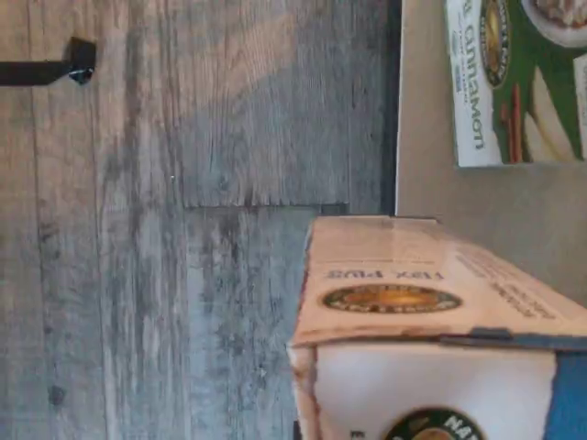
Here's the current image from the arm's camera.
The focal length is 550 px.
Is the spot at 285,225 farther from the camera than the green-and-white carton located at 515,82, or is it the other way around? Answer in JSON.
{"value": "spot at 285,225"}
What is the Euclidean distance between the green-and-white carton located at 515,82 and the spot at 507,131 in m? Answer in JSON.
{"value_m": 0.025}
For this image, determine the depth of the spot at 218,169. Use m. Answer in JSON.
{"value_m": 0.439}
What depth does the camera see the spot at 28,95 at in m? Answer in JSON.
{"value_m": 0.437}
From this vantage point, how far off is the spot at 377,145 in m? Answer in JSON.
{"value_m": 0.436}
